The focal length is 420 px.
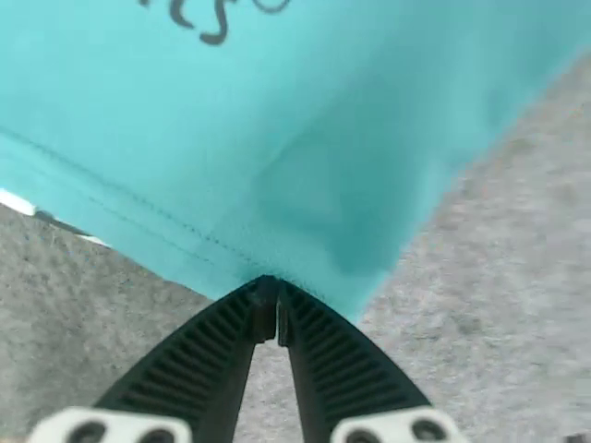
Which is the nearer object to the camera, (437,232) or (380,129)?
(380,129)

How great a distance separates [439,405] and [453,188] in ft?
0.465

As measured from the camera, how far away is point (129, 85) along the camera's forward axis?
0.507 feet

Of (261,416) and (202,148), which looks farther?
(261,416)

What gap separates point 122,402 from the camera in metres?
0.081

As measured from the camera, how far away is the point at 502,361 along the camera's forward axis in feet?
0.819

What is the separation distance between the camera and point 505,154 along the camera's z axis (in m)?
0.202

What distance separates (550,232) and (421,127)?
10.1cm

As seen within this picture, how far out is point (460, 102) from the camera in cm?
17.6

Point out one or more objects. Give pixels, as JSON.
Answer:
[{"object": "teal shirt", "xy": [278, 138]}]

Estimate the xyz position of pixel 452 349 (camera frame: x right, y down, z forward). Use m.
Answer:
(0.087, 0.075, 0.246)

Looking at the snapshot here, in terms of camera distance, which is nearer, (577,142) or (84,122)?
(84,122)

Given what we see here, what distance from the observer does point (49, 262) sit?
213 millimetres

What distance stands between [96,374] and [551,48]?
0.280m

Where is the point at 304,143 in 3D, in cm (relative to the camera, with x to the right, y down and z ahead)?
(0.0, -3.2, 17.0)

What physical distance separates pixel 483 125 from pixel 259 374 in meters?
0.179

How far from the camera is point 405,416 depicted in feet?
0.247

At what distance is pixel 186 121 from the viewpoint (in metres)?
0.160
